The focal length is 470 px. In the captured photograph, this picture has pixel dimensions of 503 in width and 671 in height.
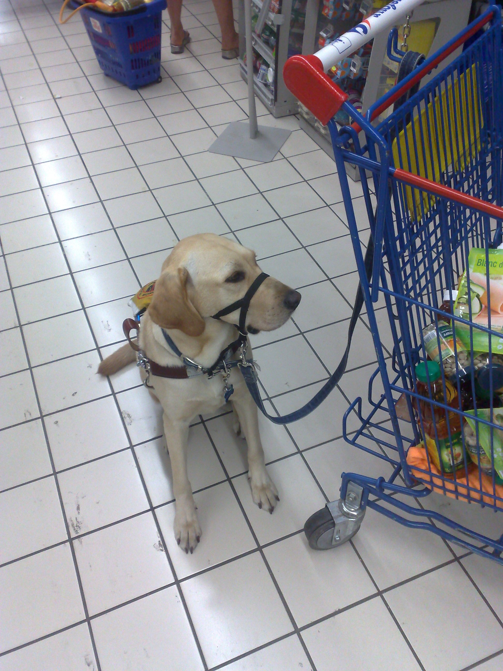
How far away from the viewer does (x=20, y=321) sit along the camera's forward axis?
2.08 metres

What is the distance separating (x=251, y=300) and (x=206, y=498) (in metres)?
0.73

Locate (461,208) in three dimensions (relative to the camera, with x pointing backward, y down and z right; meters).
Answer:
(-1.03, -0.28, 0.46)

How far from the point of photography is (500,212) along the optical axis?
71cm

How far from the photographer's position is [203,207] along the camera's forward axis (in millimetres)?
2525

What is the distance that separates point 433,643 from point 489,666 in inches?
5.5

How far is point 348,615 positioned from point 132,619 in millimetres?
602

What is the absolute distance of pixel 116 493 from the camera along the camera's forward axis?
1.57 m

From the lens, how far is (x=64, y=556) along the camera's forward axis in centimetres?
145

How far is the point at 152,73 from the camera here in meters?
3.37

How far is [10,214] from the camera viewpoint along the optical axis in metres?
2.57

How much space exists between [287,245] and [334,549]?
4.63 feet

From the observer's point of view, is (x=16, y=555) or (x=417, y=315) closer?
(x=417, y=315)

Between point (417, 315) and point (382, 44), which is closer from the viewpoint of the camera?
point (417, 315)

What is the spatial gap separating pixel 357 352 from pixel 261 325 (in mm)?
809

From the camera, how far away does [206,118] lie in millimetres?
3119

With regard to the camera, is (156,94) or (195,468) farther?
(156,94)

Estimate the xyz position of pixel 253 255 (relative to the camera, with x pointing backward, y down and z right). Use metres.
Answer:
(-1.27, -0.21, 0.00)

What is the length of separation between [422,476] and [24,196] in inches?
101

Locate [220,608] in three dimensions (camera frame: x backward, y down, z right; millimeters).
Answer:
(-1332, 771, -88)

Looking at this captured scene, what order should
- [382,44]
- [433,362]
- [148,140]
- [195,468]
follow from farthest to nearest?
[148,140]
[382,44]
[195,468]
[433,362]

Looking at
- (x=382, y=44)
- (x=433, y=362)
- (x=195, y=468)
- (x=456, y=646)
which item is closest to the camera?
(x=433, y=362)

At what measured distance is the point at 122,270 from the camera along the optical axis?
2254 mm
